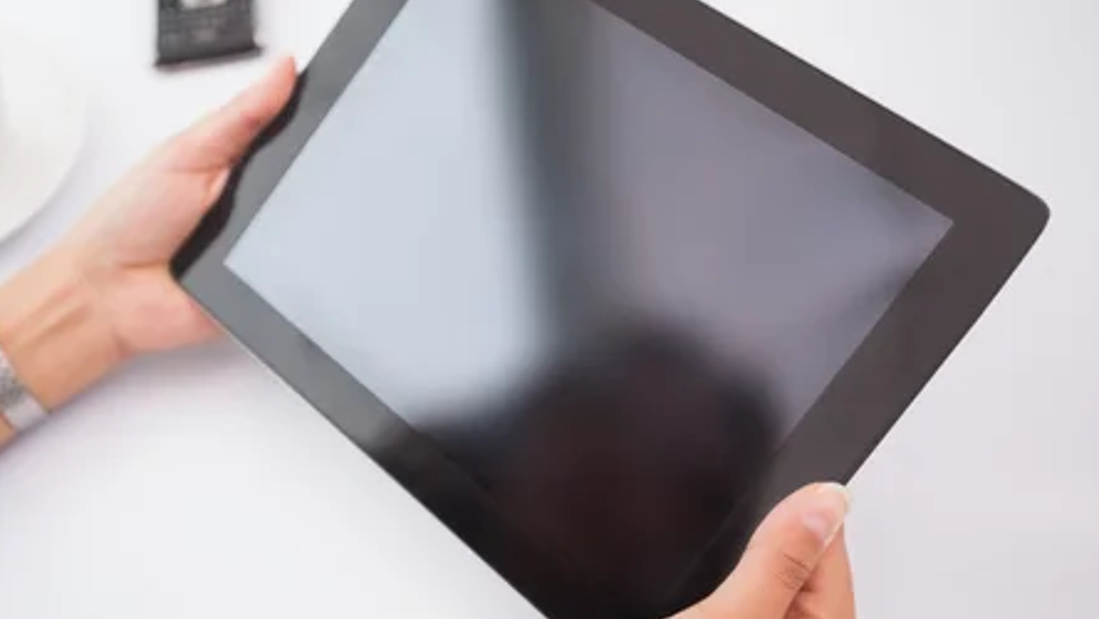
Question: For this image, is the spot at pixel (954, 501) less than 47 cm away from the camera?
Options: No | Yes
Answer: No

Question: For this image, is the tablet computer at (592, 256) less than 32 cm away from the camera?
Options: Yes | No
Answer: No

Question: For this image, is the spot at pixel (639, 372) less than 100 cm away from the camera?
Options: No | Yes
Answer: Yes

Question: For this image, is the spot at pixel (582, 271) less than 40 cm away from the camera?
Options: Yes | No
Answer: No

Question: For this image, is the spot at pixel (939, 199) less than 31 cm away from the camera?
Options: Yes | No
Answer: No

